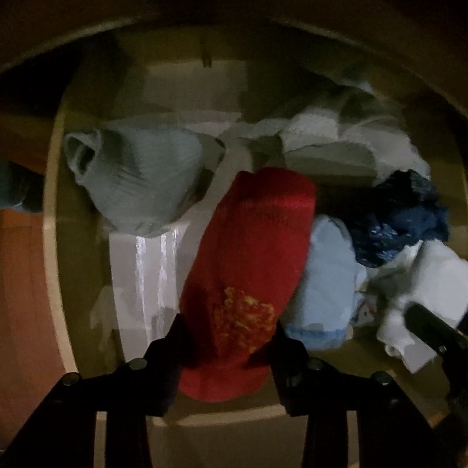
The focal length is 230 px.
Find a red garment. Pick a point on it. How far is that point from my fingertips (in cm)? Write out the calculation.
Where the fingertips would meet: pixel (225, 316), depth: about 13.1 cm
Red garment: pixel (253, 260), depth: about 9.2 cm
Forward = object depth - fingertip depth = 9.2 - 13.1 = -3.9 cm
Right of the fingertips: about 1.1 cm
Down from the fingertips: about -3.3 cm
Total distance = sqrt(forward^2 + right^2 + down^2) = sqrt((-3.9)^2 + 1.1^2 + (-3.3)^2) = 5.2 cm
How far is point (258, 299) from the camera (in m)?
0.092
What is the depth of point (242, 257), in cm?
9.4
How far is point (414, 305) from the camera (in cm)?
12.5
